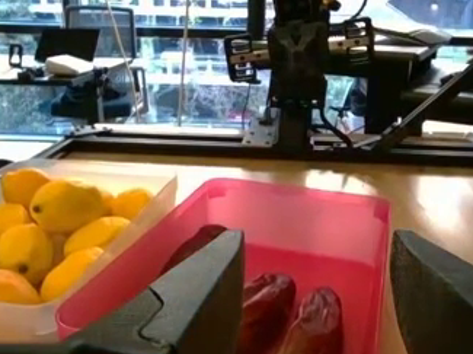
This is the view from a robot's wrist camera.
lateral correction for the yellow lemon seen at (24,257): Left: 22.1 cm.
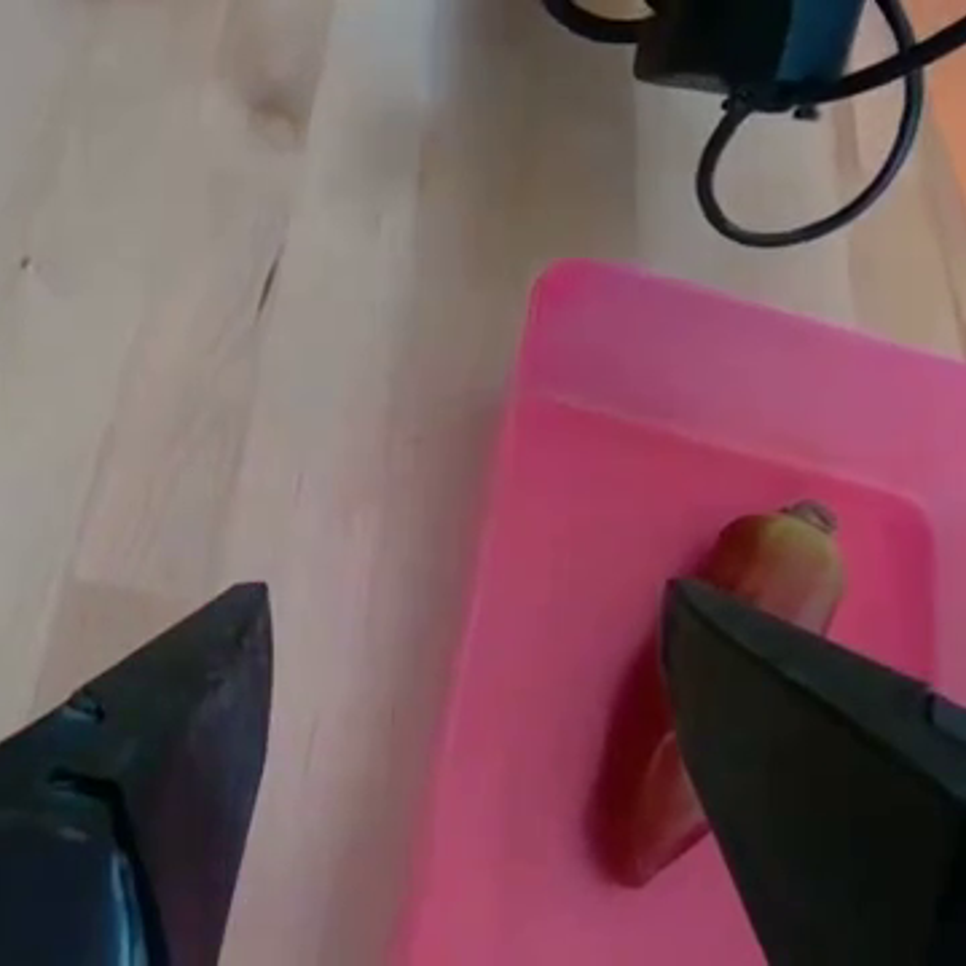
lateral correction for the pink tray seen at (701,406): Right: 10.4 cm.
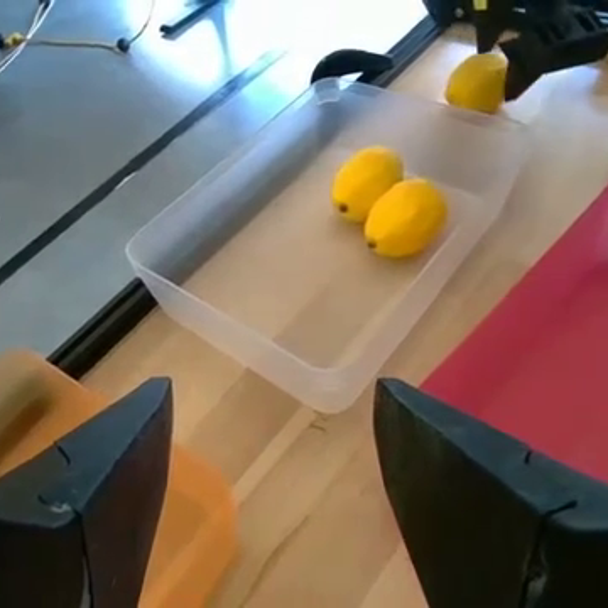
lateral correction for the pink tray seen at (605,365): Right: 22.2 cm.
